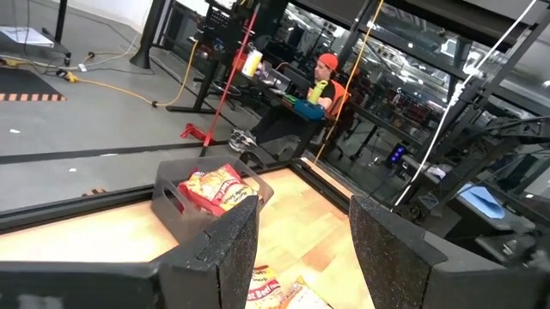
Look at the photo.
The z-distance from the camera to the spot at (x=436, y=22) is 2.80 meters.
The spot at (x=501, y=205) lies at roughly 1.15 meters from the camera.
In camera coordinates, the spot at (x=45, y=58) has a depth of 2.50 meters.
